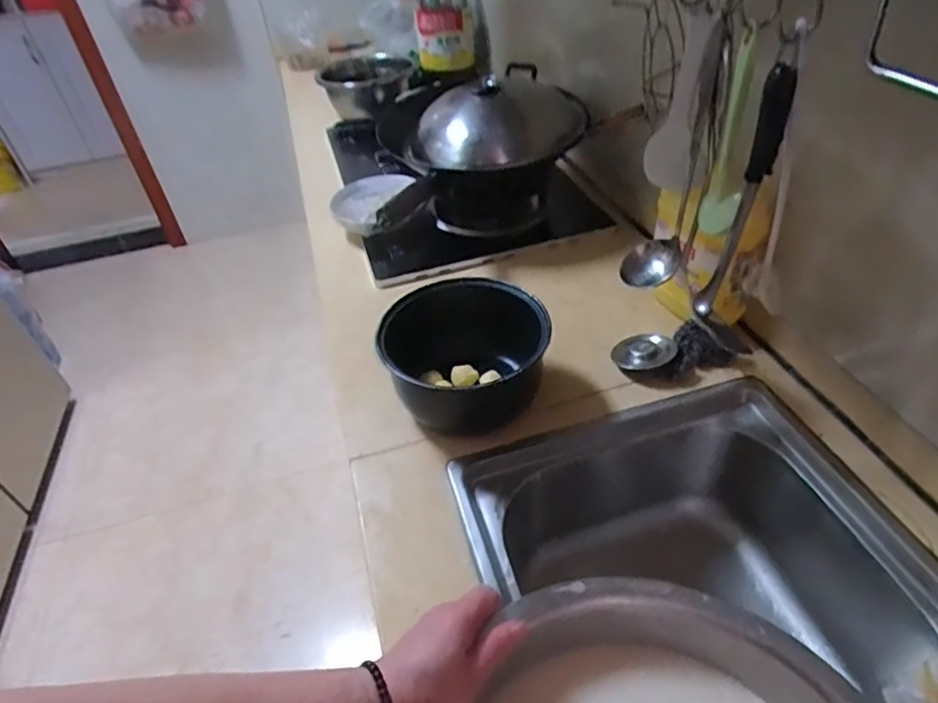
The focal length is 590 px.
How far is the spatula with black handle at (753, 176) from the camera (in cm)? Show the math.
Edges: (782, 26), (716, 344)
Actual size ≈ 30.4 cm
Size in the image = √((782 − 716)² + (344 − 26)²) = 325 px
Depth = focal length × actual size / size in the image = 590 × 30.4 / 325 = 55.2 cm
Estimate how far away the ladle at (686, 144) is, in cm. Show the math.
Edges: (708, 3), (644, 287)
Actual size ≈ 29.8 cm
Size in the image = √((708 − 644)² + (287 − 3)²) = 291 px
Depth = focal length × actual size / size in the image = 590 × 29.8 / 291 = 60.4 cm
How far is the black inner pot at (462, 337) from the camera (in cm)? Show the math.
Edges: (374, 341), (550, 341)
Actual size ≈ 22.6 cm
Size in the image = 550 − 374 = 176 px
Depth = focal length × actual size / size in the image = 590 × 22.6 / 176 = 75.8 cm
